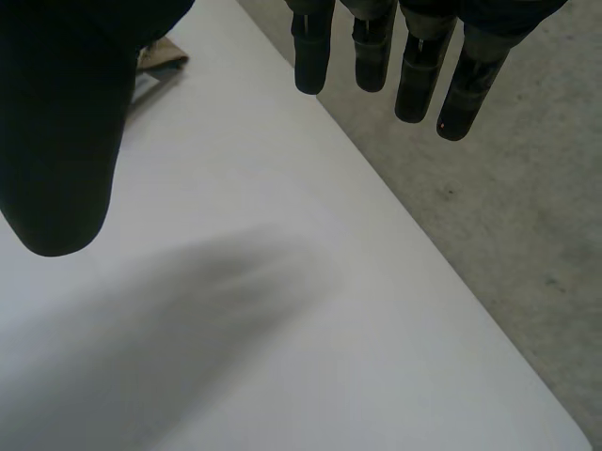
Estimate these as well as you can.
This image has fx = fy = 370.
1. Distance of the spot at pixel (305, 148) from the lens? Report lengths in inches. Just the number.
22
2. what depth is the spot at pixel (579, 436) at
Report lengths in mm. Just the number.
551
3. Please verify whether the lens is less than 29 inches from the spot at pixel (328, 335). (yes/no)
Yes
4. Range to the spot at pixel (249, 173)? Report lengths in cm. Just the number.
41
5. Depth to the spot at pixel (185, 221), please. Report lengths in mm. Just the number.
301
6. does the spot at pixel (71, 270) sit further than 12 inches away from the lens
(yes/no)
No
